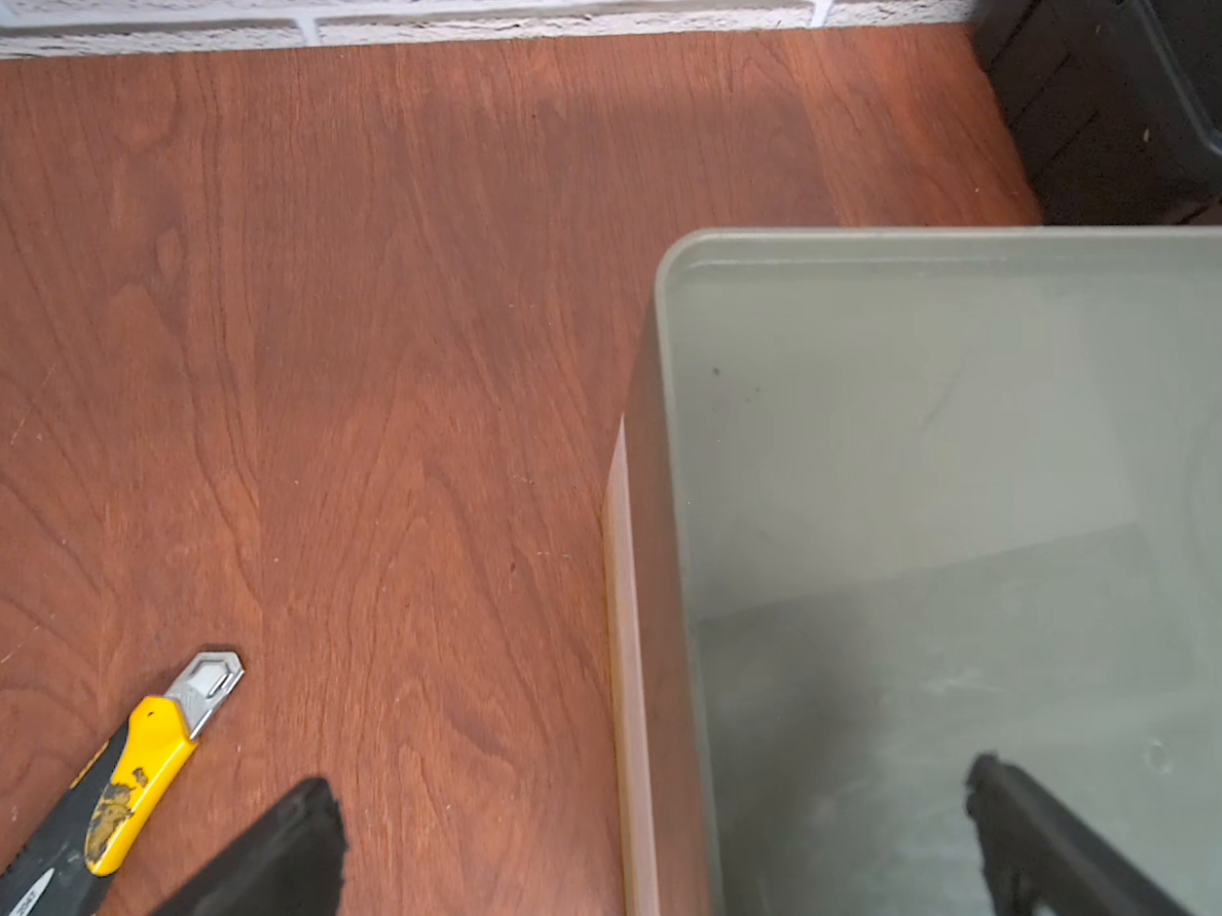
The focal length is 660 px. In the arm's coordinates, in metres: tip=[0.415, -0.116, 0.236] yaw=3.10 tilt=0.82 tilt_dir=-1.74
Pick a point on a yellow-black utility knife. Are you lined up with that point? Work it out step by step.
Yellow-black utility knife: at (89, 820)
Where the gripper would land if it went straight down: (660, 785)
Offset right in the picture ≈ -0.198 m
Offset up in the picture ≈ -0.034 m
Picture right, in the arm's axes = (cos(yaw), sin(yaw)) = (cos(3.10), sin(3.10)) = (-0.999, 0.042)
Picture up, in the arm's axes = (-sin(yaw), cos(yaw)) = (-0.042, -0.999)
Move = offset right × picture right + offset up × picture up = -0.198 × (-0.999, 0.042) + (-0.034) × (-0.042, -0.999) = (0.199, 0.026) m
New position = tip + move = (0.415, -0.116) + (0.199, 0.026) = (0.614, -0.090) m
Distance to move = √(0.199² + 0.026²) = 0.201 m
Lined up (within 0.02 m)? 0.201 ≥ 0.02, so no
